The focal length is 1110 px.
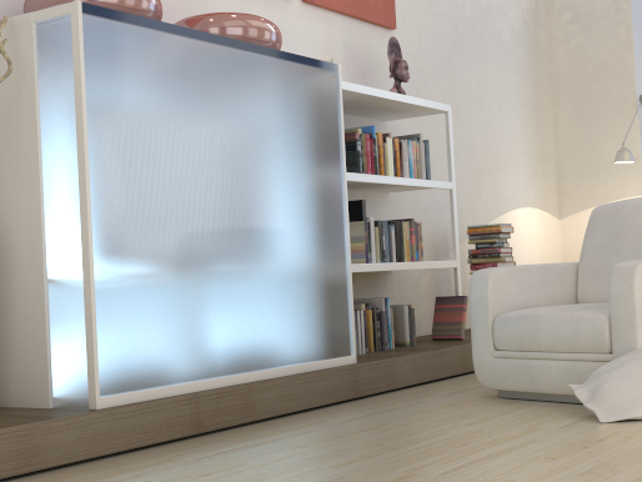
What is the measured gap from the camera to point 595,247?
5122 millimetres

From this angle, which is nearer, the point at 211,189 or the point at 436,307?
the point at 211,189

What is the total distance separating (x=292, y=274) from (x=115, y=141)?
3.78 feet

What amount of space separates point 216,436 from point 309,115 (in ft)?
5.10

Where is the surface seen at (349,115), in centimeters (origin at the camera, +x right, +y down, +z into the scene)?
(17, -74, 652)

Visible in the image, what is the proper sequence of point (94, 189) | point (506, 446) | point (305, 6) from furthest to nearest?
point (305, 6)
point (94, 189)
point (506, 446)

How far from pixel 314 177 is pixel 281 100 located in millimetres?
390

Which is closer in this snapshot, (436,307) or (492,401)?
(492,401)

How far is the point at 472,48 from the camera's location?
26.2 ft

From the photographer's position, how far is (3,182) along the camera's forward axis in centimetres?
399

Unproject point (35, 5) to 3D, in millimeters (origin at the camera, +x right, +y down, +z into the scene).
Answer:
(-1063, -878, 4135)

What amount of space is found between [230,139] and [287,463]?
1.52 metres

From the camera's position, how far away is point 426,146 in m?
6.44

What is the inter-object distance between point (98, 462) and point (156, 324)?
582 mm

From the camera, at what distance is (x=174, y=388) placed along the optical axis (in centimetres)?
407

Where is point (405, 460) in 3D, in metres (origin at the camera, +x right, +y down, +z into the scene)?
(0.26, 0.67, 3.38)

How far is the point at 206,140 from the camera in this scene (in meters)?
4.32

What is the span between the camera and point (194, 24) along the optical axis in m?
4.76

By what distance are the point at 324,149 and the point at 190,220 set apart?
1.01 meters

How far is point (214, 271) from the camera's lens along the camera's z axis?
14.1ft

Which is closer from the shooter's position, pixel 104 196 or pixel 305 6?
pixel 104 196

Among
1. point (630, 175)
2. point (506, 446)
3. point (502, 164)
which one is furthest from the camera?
point (630, 175)

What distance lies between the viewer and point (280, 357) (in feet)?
15.2
